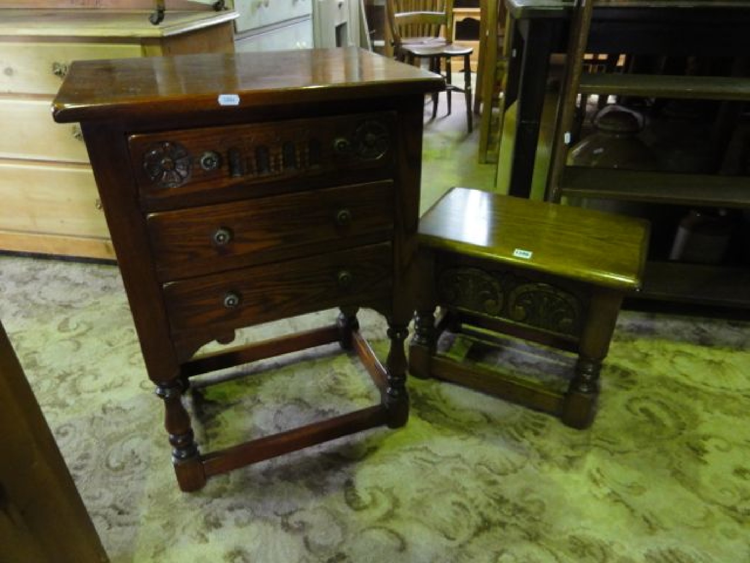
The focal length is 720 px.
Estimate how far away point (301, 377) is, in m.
1.690
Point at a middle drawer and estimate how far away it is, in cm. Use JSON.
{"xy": [268, 230], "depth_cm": 117.6}
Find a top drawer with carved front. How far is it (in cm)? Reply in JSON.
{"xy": [257, 155], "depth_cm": 111.7}
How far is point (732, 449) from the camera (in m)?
1.471
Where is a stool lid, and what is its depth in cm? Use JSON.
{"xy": [538, 237], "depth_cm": 148.4}
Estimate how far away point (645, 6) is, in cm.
160.4
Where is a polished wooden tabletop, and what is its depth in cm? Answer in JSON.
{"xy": [232, 83], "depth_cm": 109.0}
